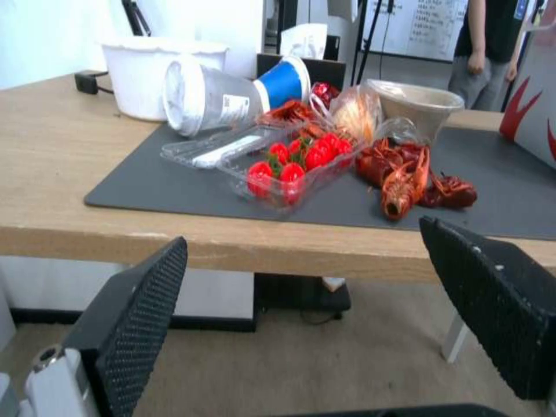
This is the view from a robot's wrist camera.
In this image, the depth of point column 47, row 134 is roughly 0.37 m.
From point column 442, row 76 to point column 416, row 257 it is 3.13 m.
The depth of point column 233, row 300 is 1.07 m.
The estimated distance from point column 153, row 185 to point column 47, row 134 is 0.22 m.
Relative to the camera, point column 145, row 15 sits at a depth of 0.72 m.
